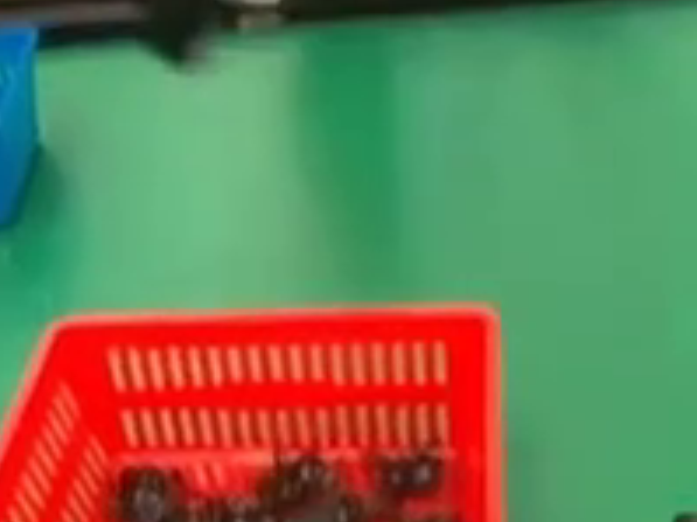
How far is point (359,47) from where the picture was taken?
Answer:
approximately 694 mm
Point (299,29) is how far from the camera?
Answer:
approximately 721 mm
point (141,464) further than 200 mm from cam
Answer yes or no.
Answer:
yes
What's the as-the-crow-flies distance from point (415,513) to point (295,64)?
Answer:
approximately 365 mm
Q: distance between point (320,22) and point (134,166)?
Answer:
approximately 191 mm
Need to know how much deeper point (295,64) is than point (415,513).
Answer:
approximately 303 mm
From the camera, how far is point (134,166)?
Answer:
approximately 594 mm
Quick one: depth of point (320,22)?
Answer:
approximately 728 mm
